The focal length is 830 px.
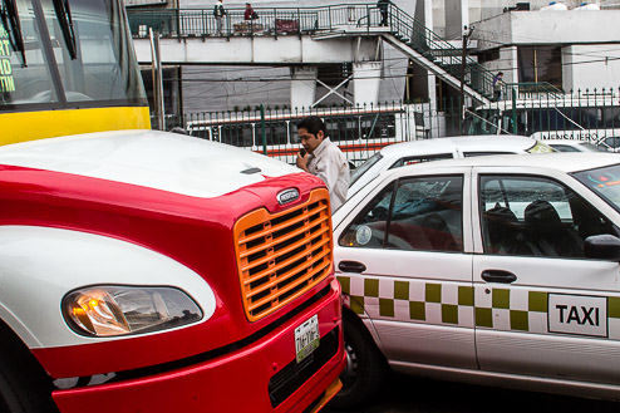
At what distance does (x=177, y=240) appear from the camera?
10.9 feet

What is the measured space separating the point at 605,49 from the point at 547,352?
38998 mm

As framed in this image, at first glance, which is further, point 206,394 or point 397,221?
point 397,221

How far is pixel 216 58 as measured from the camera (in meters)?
30.9

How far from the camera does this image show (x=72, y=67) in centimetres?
452

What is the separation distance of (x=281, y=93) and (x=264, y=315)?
99.2 feet

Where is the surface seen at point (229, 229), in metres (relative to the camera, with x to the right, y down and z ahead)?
(-0.32, 0.09, 3.33)

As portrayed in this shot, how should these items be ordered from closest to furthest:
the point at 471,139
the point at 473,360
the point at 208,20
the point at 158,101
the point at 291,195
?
the point at 291,195
the point at 473,360
the point at 158,101
the point at 471,139
the point at 208,20

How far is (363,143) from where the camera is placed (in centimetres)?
2107

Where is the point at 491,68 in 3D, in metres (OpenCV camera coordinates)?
(9.03, -6.87, 40.58)

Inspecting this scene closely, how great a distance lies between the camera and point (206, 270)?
3.32 meters

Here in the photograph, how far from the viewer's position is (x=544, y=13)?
3954cm

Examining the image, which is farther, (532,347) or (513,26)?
(513,26)

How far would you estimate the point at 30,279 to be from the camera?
3.12 meters

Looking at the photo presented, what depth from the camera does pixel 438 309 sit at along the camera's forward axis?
4.84m

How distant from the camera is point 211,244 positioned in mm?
3312

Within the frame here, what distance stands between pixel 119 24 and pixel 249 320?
2.37m

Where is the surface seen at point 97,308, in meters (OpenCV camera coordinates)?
(-0.79, 0.38, 3.12)

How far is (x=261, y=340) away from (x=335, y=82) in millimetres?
29815

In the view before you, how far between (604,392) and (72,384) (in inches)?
109

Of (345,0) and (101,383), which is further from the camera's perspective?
(345,0)

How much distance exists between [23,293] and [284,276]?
116 centimetres

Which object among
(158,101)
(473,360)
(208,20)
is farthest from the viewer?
(208,20)
